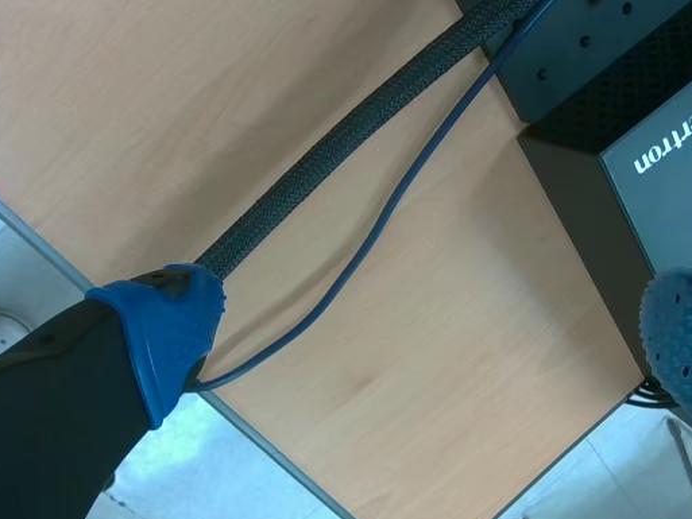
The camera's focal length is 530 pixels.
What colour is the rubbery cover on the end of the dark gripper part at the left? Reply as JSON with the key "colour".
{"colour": "blue"}

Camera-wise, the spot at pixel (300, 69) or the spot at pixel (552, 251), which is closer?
The spot at pixel (300, 69)

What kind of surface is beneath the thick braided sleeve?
A light wood-look surface

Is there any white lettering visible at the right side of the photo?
Yes, white lettering is visible at the right side.

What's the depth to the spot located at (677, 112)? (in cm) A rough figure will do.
23 centimetres

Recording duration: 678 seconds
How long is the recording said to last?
The recording lasts 678 seconds.

